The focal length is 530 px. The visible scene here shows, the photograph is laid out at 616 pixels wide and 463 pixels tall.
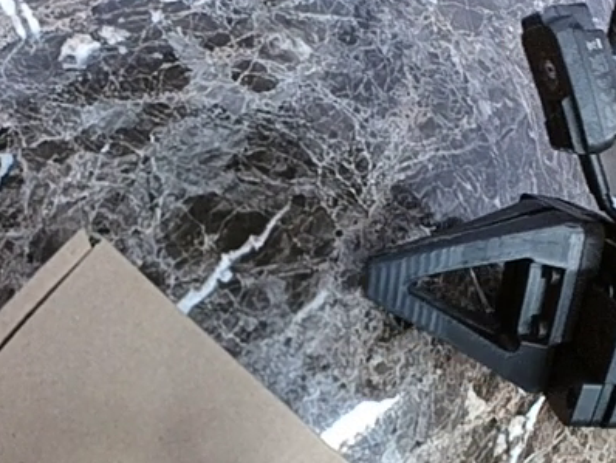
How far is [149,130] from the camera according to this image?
0.182m

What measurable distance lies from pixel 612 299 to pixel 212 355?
134 mm

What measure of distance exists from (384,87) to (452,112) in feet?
0.139

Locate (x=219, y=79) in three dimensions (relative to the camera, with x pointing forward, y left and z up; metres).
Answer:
(0.200, 0.034, 0.059)

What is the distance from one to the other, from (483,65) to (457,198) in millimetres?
90

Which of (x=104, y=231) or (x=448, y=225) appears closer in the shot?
(x=104, y=231)

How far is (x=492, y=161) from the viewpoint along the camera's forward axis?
0.266 m

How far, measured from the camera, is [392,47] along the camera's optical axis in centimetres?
24.9

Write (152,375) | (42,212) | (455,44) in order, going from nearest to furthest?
(152,375) < (42,212) < (455,44)

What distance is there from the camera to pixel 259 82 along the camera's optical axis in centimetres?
20.8

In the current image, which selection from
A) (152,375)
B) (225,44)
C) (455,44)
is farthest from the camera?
(455,44)

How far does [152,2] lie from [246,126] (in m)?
0.064

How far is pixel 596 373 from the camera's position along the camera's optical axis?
16.3 cm

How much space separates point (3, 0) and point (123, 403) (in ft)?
0.513

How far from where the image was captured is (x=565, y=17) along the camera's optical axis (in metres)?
0.161

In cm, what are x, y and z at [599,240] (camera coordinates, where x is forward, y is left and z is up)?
(17.2, -10.5, -0.1)

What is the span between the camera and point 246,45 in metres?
0.209

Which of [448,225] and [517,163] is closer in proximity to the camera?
[448,225]

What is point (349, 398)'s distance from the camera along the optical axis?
19.8 cm

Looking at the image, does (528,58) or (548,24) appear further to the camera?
(528,58)

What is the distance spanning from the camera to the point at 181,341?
12.1cm

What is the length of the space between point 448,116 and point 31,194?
19.3 cm

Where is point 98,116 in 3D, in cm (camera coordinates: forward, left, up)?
(17.4, 7.3, 4.1)
